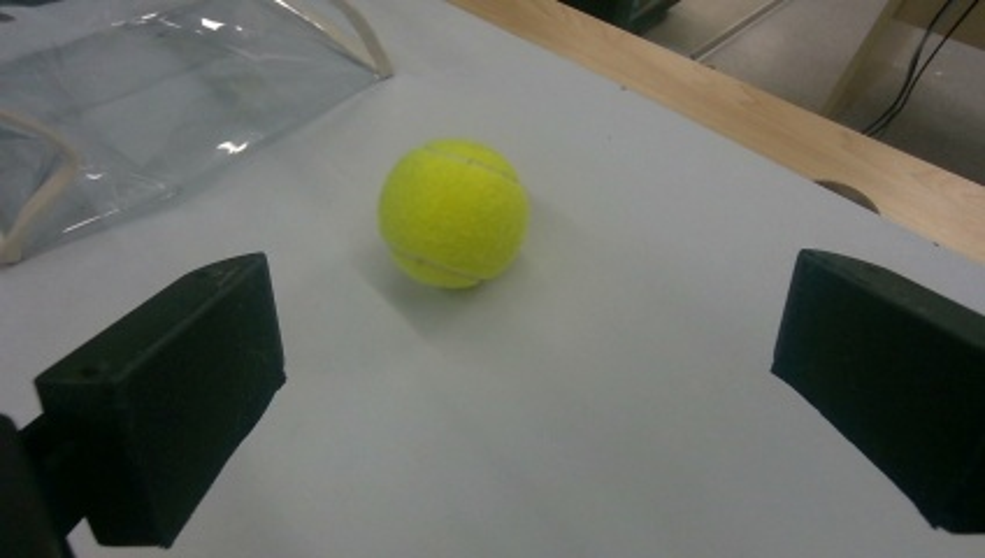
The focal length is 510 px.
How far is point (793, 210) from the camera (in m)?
0.284
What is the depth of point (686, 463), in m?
0.199
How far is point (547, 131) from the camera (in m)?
0.324
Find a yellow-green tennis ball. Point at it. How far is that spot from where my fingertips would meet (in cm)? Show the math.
Where the fingertips would meet: at (531, 308), depth ≈ 11.2 cm
Yellow-green tennis ball: at (454, 198), depth ≈ 20.5 cm
Ahead = object depth - fingertip depth = 20.5 - 11.2 = 9.3 cm
Right of the fingertips ≈ -2.4 cm
Down from the fingertips ≈ -3.9 cm
Distance = sqrt(ahead^2 + right^2 + down^2) = sqrt(9.3^2 + (-2.4)^2 + (-3.9)^2) = 10.4 cm
